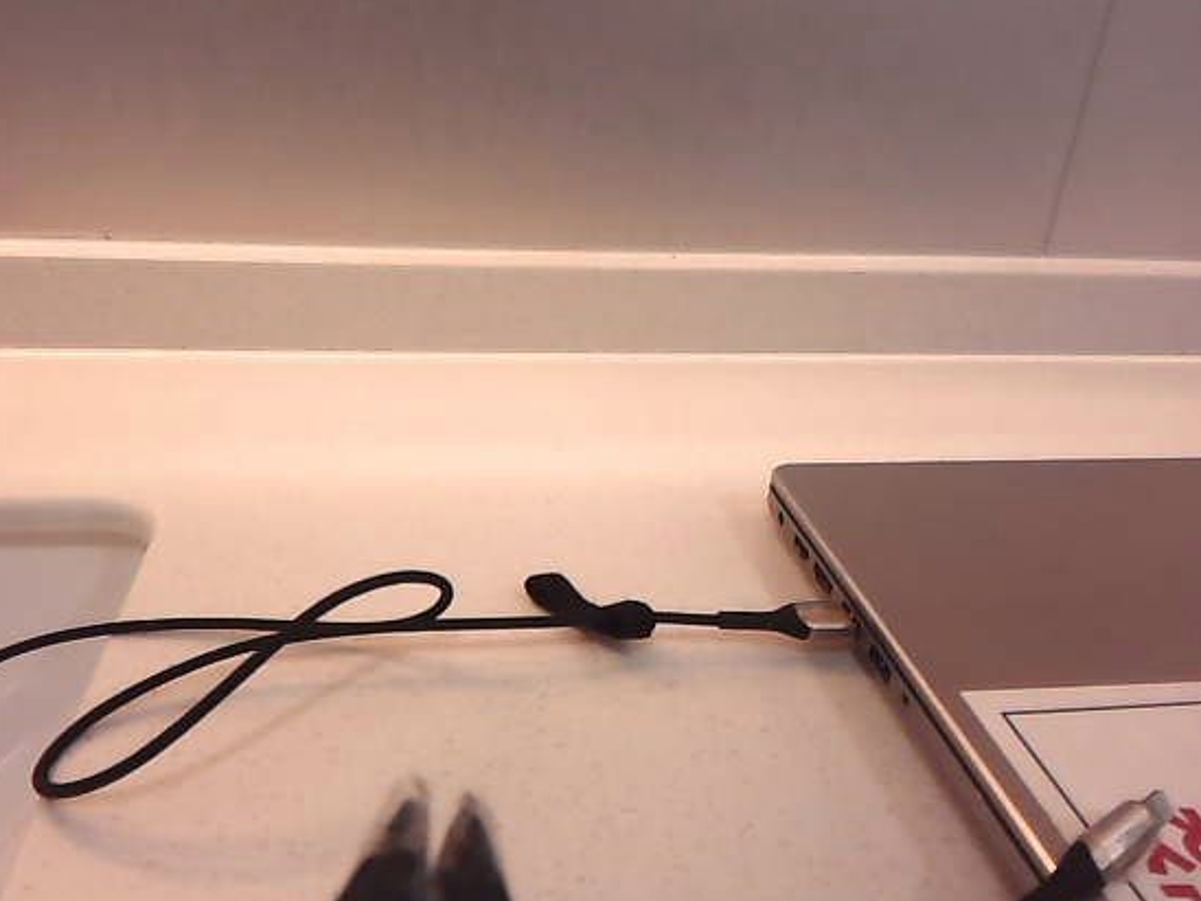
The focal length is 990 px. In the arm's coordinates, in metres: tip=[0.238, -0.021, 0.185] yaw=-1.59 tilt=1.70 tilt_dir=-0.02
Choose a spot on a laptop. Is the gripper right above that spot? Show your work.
Laptop: pixel (1000, 582)
Spot straight below the gripper: below the image
Gap right in the image ≈ 0.155 m
Gap up in the image ≈ 0.200 m
Image right, in the arm's axes = (cos(yaw), sin(yaw)) = (cos(-1.59), sin(-1.59)) = (-0.019, -1.000)
Image up, in the arm's axes = (-sin(yaw), cos(yaw)) = (1.000, -0.019)
Move = gap right · image right + gap up · image up = 0.155 · (-0.019, -1.000) + 0.200 · (1.000, -0.019) = (0.197, -0.159) m
Goal = tip + move = (0.238, -0.021) + (0.197, -0.159) = (0.435, -0.180) m
Distance to move = √(0.197² + (-0.159)²) = 0.253 m
Lined up (within 0.02 m)? 0.253 ≥ 0.02, so no
